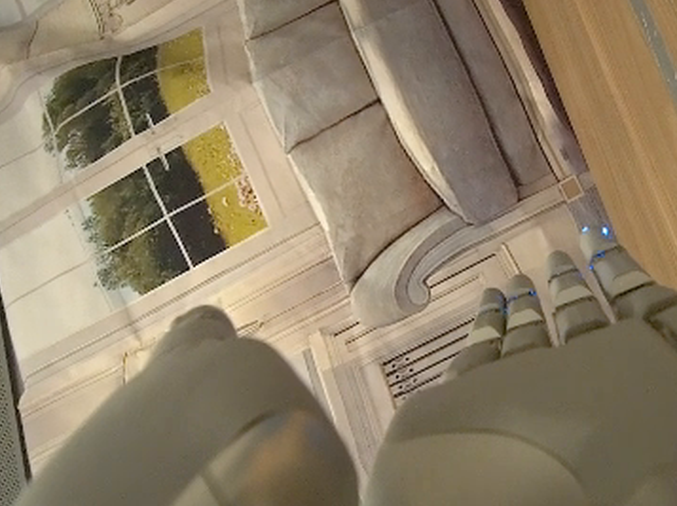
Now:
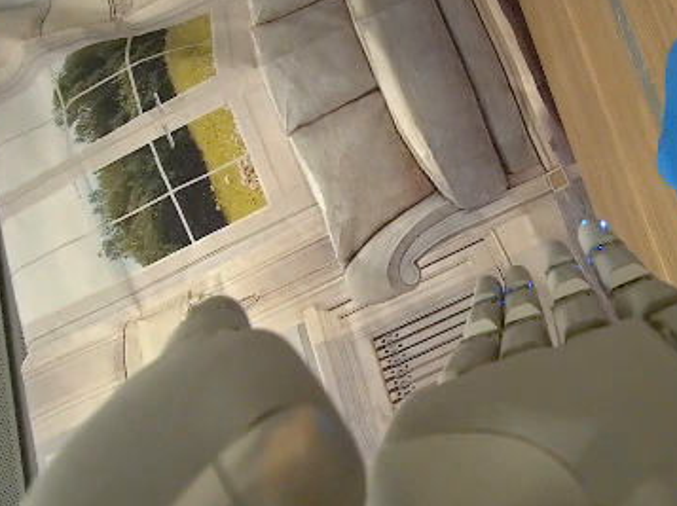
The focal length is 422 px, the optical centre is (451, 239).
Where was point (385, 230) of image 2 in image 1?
[392, 248]
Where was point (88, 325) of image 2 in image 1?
[85, 358]
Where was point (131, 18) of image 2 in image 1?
[121, 35]
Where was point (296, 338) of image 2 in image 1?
[301, 364]
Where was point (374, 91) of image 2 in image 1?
[375, 104]
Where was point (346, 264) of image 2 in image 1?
[351, 285]
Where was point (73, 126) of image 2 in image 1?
[63, 151]
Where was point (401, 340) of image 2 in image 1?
[411, 364]
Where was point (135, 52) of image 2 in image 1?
[126, 71]
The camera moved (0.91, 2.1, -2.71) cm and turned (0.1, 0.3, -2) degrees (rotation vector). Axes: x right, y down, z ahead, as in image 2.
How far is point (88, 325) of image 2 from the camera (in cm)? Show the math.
In image 1: (85, 358)
Lens distortion: small, but non-square pixels can throw off triangulation
Estimated depth ≈ 62.5 cm
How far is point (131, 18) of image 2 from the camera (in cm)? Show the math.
In image 1: (121, 35)
Lens distortion: small, but non-square pixels can throw off triangulation
Estimated depth ≈ 71.2 cm
